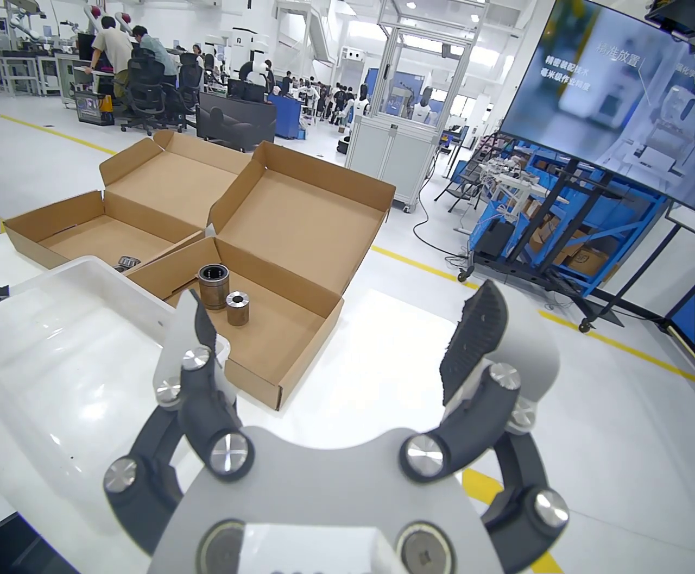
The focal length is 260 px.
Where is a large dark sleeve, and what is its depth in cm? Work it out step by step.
Location: (212, 285)
Endpoints: (213, 263), (213, 310)
Size in pixels = 310 - 263 = 47 px
Real size ≈ 8.4 cm
Depth = focal length · real size / size in pixels = 260 · 8.4 / 47 = 46.5 cm
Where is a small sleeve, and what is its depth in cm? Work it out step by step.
Location: (237, 309)
Endpoints: (237, 291), (237, 326)
Size in pixels = 326 - 291 = 35 px
Real size ≈ 6.3 cm
Depth = focal length · real size / size in pixels = 260 · 6.3 / 35 = 46.8 cm
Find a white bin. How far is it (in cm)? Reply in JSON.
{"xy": [64, 348], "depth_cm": 36.2}
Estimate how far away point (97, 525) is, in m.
0.230
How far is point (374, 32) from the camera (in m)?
4.906
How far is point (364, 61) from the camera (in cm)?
504.0
